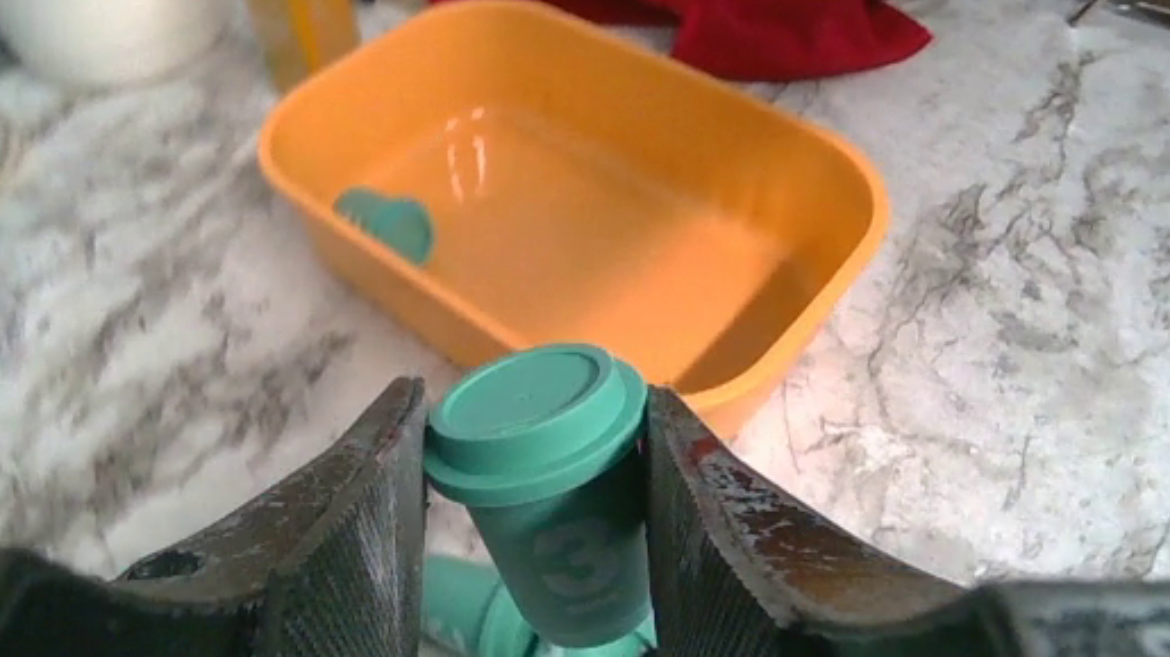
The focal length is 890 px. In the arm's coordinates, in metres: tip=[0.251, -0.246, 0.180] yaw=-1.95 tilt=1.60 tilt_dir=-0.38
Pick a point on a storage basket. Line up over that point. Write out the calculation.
Storage basket: at (609, 237)
Spot straight below the gripper: (514, 403)
Gap right in the image ≈ 0.025 m
Gap up in the image ≈ 0.208 m
Image right, in the arm's axes = (cos(yaw), sin(yaw)) = (cos(-1.95), sin(-1.95)) = (-0.370, -0.929)
Image up, in the arm's axes = (-sin(yaw), cos(yaw)) = (0.929, -0.370)
Move = gap right × image right + gap up × image up = 0.025 × (-0.370, -0.929) + 0.208 × (0.929, -0.370) = (0.184, -0.100) m
Goal = tip + move = (0.251, -0.246) + (0.184, -0.100) = (0.435, -0.346) m
Length of the move = √(0.184² + (-0.100)²) = 0.209 m
Lined up before the move (within 0.02 m)? 0.209 ≥ 0.02, so no
